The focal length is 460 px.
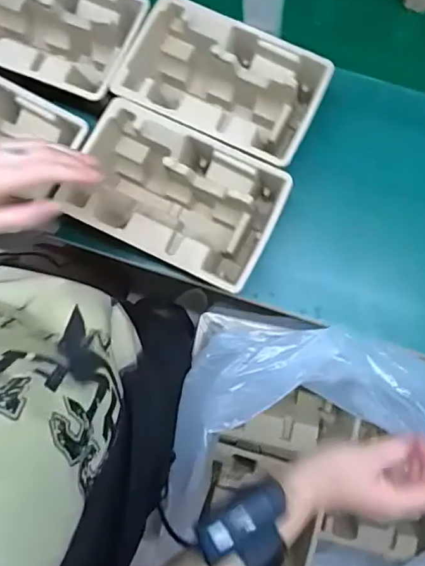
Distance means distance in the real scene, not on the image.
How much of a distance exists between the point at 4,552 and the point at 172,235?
32.2 cm

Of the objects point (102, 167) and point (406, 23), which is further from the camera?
point (406, 23)

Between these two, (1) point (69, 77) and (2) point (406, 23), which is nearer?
(1) point (69, 77)

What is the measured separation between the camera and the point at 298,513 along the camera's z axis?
43.3 centimetres

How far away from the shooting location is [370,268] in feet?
2.093

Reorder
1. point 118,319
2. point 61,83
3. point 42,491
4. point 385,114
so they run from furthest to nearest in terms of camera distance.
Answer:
point 385,114
point 61,83
point 118,319
point 42,491

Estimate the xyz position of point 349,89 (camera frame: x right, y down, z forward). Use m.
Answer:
(0.191, -0.269, 0.575)

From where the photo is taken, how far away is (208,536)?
0.383 m

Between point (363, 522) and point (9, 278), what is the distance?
657mm

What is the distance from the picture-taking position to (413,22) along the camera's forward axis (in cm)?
59.8

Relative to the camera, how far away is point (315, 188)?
2.009 ft

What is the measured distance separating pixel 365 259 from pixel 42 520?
51.5 cm

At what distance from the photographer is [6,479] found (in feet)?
0.756

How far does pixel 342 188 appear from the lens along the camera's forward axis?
0.616 m

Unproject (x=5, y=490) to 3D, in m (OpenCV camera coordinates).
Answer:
(-0.086, 0.084, 0.228)

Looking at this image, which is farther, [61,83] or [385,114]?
[385,114]

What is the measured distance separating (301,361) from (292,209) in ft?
0.706

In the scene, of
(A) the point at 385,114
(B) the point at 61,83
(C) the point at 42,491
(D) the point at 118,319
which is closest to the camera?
(C) the point at 42,491

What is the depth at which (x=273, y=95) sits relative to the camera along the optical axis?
0.545m

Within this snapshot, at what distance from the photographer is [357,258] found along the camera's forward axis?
0.635m

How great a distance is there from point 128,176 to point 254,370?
28.2cm

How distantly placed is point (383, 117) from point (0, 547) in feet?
1.934

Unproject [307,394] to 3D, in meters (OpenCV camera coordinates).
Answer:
(0.141, 0.151, 0.688)
